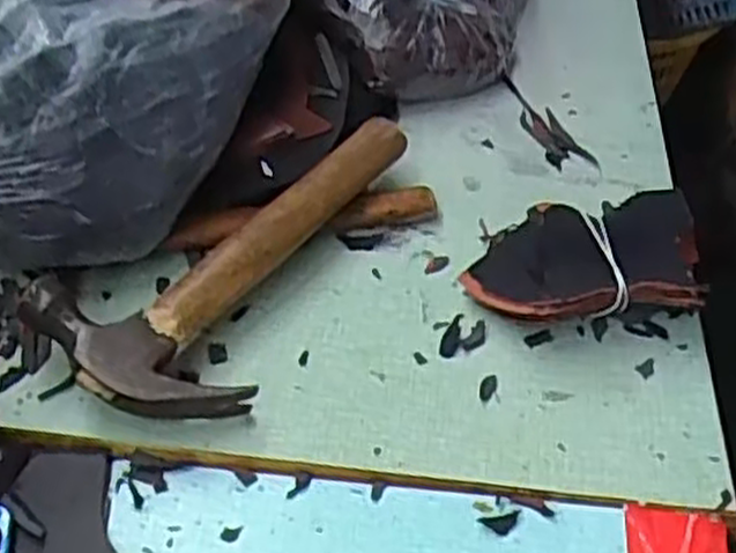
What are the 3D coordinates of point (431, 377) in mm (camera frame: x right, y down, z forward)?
(37, 59, 530)

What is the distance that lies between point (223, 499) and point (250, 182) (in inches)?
7.88

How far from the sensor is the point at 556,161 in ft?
2.169

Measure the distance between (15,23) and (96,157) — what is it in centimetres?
7.7

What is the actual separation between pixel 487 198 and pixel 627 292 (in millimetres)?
136

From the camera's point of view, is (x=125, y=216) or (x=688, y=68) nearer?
(x=125, y=216)

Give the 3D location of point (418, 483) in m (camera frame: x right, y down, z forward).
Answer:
(0.027, 0.110, 0.489)

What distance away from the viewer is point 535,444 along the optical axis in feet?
1.661

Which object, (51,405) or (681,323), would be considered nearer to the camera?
(51,405)

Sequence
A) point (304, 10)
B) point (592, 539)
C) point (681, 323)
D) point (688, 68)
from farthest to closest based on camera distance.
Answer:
point (688, 68)
point (304, 10)
point (681, 323)
point (592, 539)

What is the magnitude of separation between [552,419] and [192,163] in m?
0.253

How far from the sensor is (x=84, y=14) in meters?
0.480

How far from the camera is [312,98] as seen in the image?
0.603 metres

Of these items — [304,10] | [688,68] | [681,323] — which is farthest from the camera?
[688,68]

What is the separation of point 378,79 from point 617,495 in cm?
32.5

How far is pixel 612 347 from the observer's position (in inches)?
21.97

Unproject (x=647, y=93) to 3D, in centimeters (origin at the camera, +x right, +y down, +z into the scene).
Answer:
(21.9, -14.4, 71.7)

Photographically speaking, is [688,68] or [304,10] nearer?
[304,10]

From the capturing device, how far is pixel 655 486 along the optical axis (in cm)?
49.5

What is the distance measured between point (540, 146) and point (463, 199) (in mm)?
86

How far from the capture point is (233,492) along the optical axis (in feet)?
1.589

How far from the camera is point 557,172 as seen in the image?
2.144 feet

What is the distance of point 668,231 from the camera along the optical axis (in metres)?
0.589
